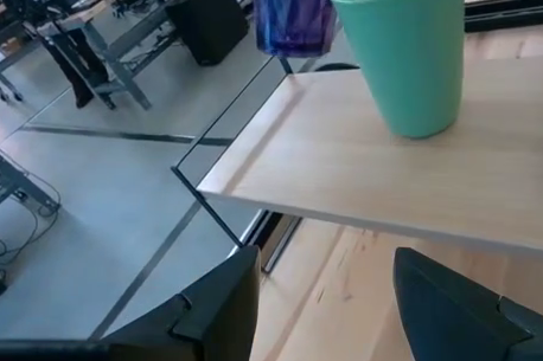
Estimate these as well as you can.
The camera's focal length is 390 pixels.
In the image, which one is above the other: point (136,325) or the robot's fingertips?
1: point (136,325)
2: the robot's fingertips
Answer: 2
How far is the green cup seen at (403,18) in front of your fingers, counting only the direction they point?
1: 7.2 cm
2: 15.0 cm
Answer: 2
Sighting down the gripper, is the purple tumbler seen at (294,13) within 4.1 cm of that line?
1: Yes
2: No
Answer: 2
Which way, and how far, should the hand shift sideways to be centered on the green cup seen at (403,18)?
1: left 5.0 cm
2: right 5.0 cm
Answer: 2
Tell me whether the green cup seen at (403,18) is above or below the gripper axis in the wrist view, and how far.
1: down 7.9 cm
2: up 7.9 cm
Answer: 2
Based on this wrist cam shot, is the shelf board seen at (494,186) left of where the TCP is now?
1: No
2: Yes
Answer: 1
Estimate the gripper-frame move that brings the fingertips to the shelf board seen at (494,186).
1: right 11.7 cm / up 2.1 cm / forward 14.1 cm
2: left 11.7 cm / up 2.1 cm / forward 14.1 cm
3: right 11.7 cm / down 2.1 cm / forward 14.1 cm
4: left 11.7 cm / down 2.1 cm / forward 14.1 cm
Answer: 3
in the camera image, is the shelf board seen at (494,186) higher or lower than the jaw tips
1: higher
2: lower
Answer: 1
